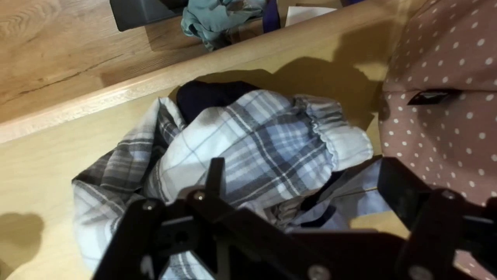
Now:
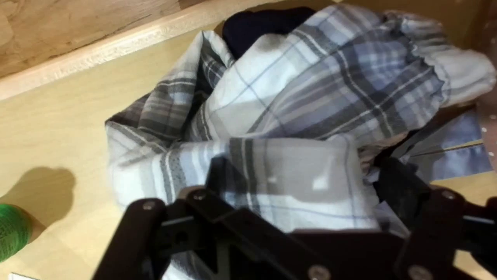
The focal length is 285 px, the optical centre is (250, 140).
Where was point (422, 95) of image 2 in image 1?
[317, 165]
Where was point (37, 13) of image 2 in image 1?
[9, 51]
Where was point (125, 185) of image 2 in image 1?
[88, 241]
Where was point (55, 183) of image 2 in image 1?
[23, 228]
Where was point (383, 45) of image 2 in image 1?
[290, 126]
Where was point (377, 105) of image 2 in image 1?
[284, 174]
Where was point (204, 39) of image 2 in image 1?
[160, 104]
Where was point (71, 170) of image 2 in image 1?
[40, 216]
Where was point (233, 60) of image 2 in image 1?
[184, 124]
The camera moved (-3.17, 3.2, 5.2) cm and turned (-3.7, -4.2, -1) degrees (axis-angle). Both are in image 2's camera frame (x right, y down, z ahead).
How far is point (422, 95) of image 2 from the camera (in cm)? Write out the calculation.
In image 1: (317, 165)
Lens distortion: small
Corrected for the turn = (317, 165) rotated by (3.7, 4.2, 1) degrees = (339, 148)
Parallax in x = 339 - 422 = -83 px
Pixels from centre = 339 - 250 = 89 px
Depth = (focal length · move right - pixels from centre · move ahead) / parallax = (285 · (-3.17) - 89 · 5.2) / (-83) = (-903.45 - 462.8) / (-83) = -1366.25 / (-83) = 16.5 cm
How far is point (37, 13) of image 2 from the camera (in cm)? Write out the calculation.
In image 1: (9, 51)
Lens distortion: small
Corrected for the turn = (9, 51) rotated by (3.7, 4.2, 1) degrees = (40, 32)
Parallax in y = 32 - 13 = 19 px
Pixels from centre = 32 - 140 = -108 px
Depth = (focal length · move down - pixels from centre · move ahead) / parallax = (285 · 3.2 - (-108) · 5.2) / 19 = (912 - (-561.6)) / 19 = 1473.6 / 19 = 77.6 cm
